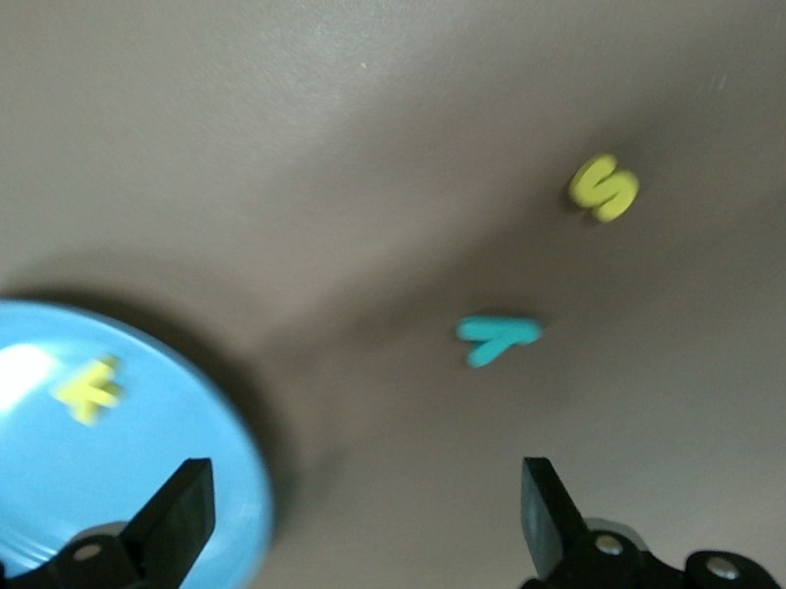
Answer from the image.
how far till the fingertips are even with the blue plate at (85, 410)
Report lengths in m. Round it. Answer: 0.08 meters
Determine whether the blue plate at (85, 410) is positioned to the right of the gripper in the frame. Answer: no
